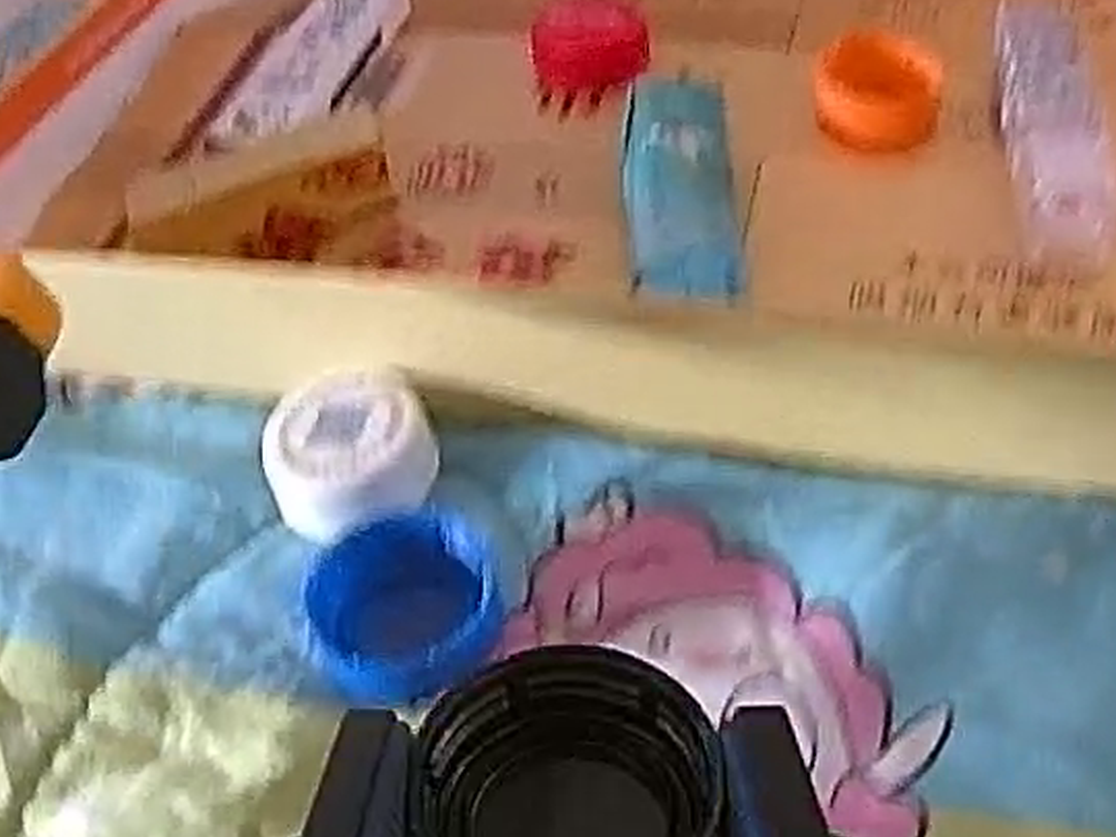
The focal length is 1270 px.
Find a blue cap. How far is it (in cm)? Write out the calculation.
Position in the image: (406, 600)
Edge pixels: (311, 636), (500, 582)
Apparent size = sqrt((500 - 311)^2 + (636 - 582)^2) = 197 px
Actual size ≈ 3.1 cm
Depth = focal length * actual size / apparent size = 1270 * 3.1 / 197 = 20.0 cm
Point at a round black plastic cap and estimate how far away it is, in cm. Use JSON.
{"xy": [567, 786], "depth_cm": 12.4}
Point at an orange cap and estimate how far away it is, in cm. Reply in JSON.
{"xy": [877, 87], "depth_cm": 29.3}
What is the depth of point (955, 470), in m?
0.209
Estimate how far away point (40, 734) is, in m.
0.191
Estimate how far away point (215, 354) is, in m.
0.238
